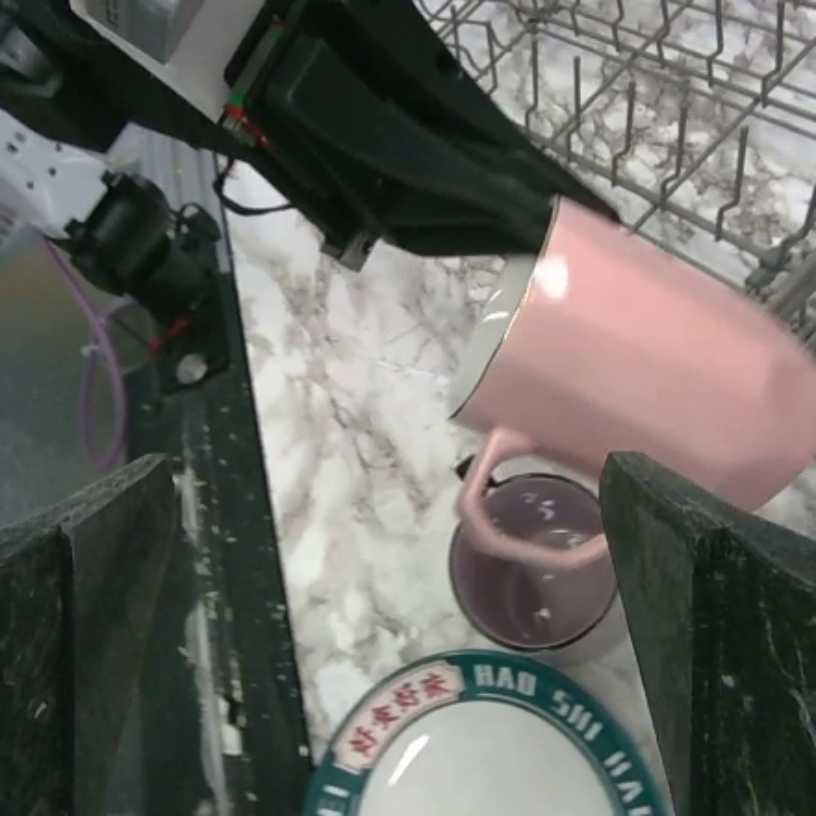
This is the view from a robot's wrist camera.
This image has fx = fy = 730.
Imagine the robot picked up the pink mug at pixel (607, 347) and placed it at the mauve mug at pixel (533, 616). Would it have moved the object closer to the camera or farther from the camera?
farther
gripper right or left of the pink mug at pixel (607, 347)?
left
Right or left — which way should the gripper go to line up with the mauve mug at pixel (533, 616)?
right
relative to the pink mug at pixel (607, 347), is the mauve mug at pixel (533, 616) down or up in the photo
down
